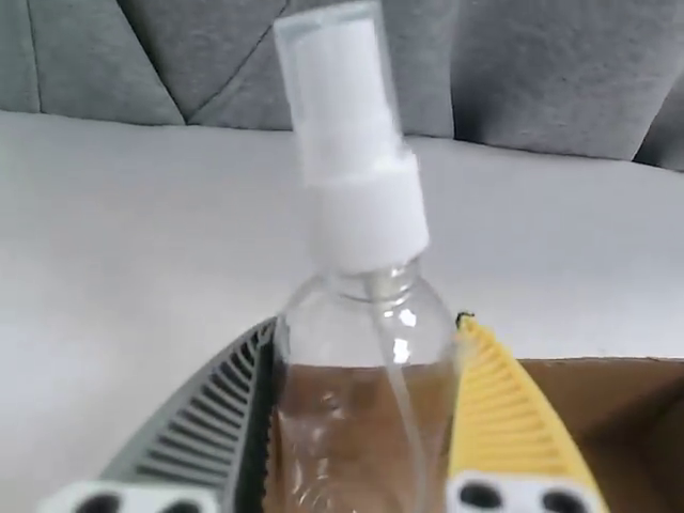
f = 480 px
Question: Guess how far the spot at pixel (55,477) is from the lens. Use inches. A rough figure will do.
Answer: 7

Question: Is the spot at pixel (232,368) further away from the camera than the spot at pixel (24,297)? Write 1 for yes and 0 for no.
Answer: 0

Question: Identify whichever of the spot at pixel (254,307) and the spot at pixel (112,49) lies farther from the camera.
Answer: spot at pixel (112,49)

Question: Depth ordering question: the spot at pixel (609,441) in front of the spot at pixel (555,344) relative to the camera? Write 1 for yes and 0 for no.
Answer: 1

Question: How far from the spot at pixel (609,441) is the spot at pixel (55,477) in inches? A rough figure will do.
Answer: 8

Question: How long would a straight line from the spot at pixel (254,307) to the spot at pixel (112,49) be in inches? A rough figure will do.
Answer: 7

